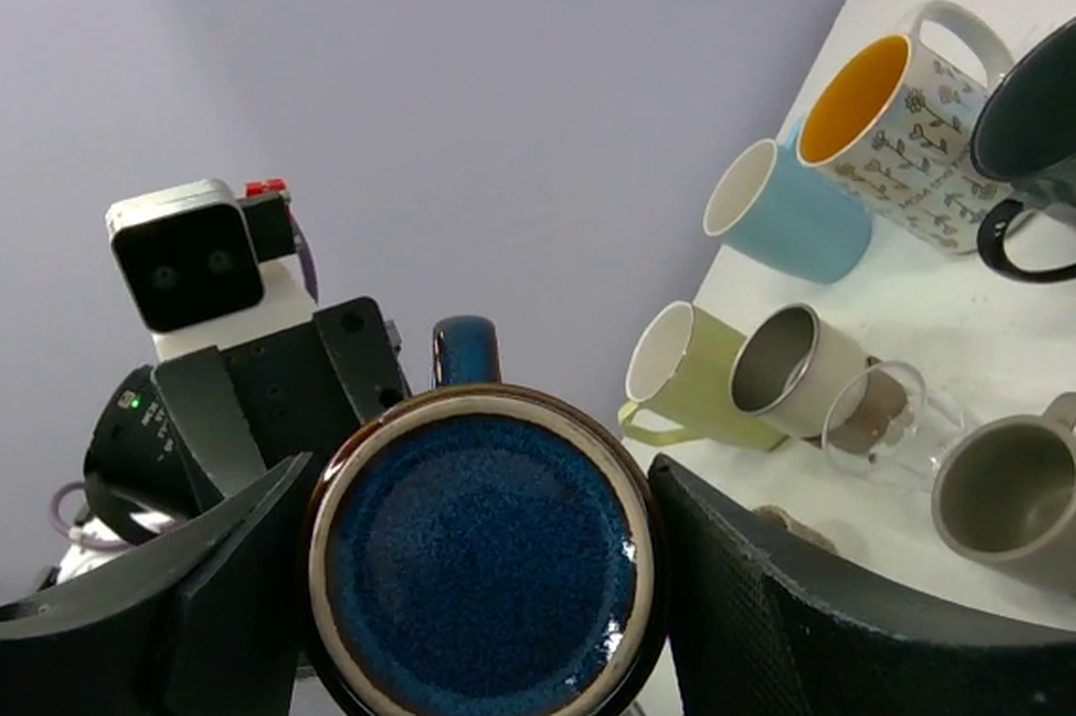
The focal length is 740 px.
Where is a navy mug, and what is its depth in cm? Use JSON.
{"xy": [483, 571], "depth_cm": 11.2}
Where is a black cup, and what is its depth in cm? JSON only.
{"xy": [1024, 138], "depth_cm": 36.3}
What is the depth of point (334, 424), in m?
0.226
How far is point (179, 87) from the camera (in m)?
0.724
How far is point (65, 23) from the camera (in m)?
0.700
